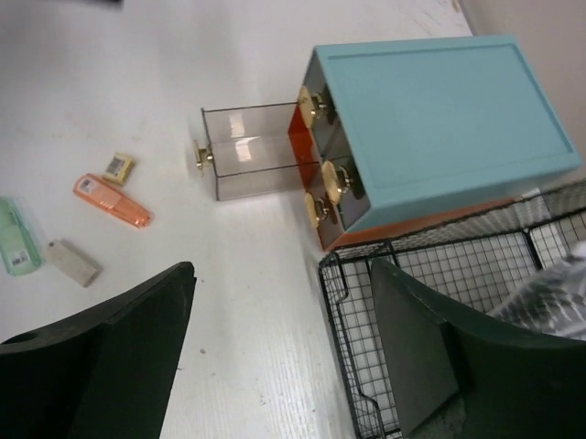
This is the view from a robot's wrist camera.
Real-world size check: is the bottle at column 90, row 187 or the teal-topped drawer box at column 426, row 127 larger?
The teal-topped drawer box.
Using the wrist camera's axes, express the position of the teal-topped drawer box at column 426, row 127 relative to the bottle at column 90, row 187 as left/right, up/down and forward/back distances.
33.0 centimetres to the right, 4.8 centimetres up, 5.5 centimetres back.
